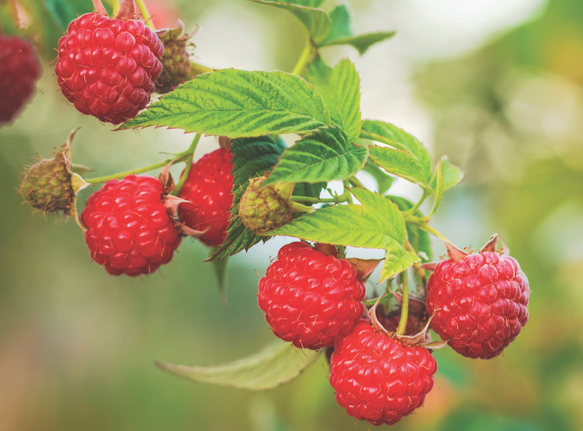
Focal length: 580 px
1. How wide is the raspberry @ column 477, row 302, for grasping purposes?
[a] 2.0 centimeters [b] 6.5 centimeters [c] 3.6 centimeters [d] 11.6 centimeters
a
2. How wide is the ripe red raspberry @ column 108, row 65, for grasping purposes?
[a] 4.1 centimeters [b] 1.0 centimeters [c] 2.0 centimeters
c
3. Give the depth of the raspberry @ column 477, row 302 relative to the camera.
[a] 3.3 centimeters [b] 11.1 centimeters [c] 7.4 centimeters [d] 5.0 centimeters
b
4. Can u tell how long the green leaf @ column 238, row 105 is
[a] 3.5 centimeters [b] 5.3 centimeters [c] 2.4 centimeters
a
